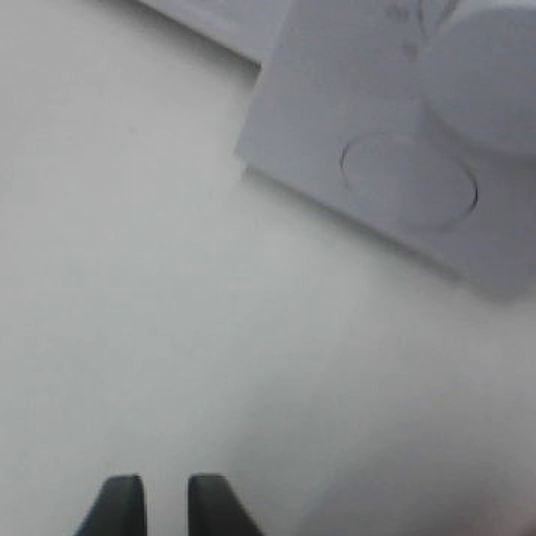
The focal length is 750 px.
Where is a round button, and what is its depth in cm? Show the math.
Pixel: (401, 179)
Opposite edges: (341, 159), (475, 204)
Apparent size = sqrt((475 - 341)**2 + (204 - 159)**2) = 141 px
Real size ~ 3.4 cm
Distance = focal length * real size / apparent size = 750 * 3.4 / 141 = 18.1 cm
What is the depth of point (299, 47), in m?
0.167
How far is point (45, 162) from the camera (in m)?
0.242
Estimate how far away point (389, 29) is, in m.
0.151
